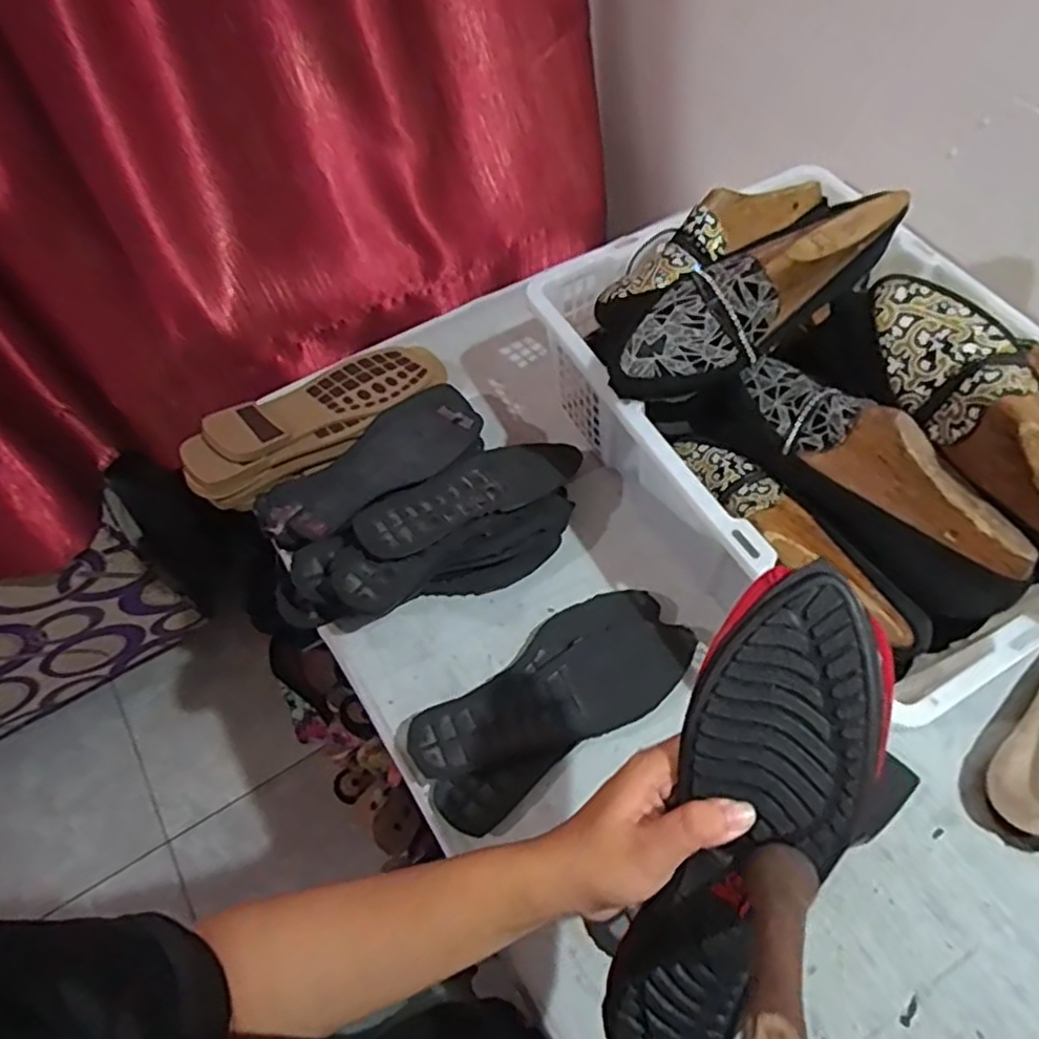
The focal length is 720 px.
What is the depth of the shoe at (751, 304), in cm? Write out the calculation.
Edge pixels: (627, 399), (895, 191)
Actual span across the line of sight ≈ 26.1 cm
Span in the image = √((895 - 627)² + (399 - 191)²) = 339 px
Distance = focal length × actual span / span in the image = 720 × 26.1 / 339 = 55.4 cm
